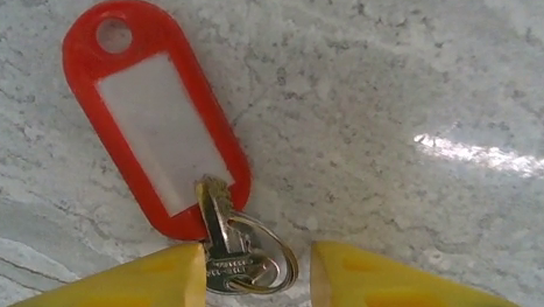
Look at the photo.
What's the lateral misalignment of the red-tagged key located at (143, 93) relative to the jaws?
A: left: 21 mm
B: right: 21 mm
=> A
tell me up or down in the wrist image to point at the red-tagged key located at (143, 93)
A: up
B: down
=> A
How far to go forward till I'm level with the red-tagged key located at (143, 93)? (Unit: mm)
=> 10 mm
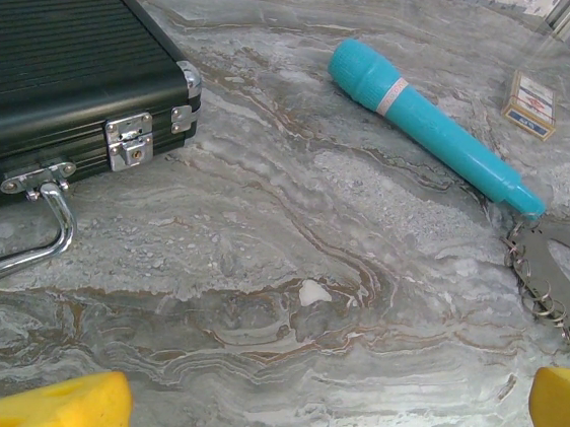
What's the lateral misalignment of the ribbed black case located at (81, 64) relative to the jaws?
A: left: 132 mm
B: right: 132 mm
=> A
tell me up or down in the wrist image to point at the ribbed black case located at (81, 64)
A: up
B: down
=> A
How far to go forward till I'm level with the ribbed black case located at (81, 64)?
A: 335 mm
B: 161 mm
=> B
